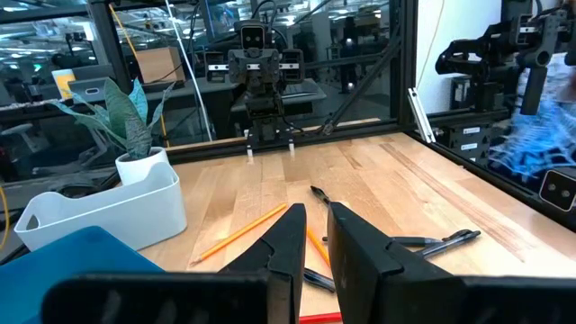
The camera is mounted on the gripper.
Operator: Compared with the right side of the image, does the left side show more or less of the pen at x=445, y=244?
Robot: Less
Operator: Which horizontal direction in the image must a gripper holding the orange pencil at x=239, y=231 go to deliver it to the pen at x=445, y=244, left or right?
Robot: Right
